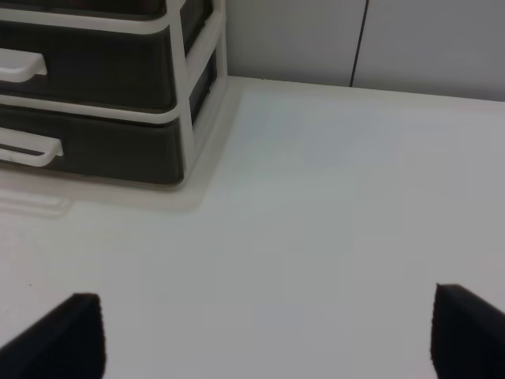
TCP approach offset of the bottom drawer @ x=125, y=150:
36.0 cm.
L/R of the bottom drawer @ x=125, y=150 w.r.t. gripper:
Left.
